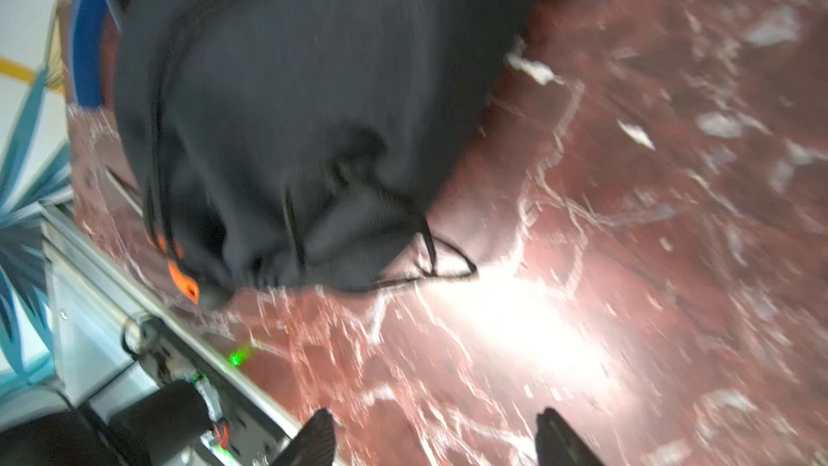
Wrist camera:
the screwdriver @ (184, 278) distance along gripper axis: 5.7 inches.
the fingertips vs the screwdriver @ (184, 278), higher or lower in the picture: Lower.
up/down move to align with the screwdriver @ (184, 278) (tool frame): 1.6 inches down.
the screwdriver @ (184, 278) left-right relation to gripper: Left.
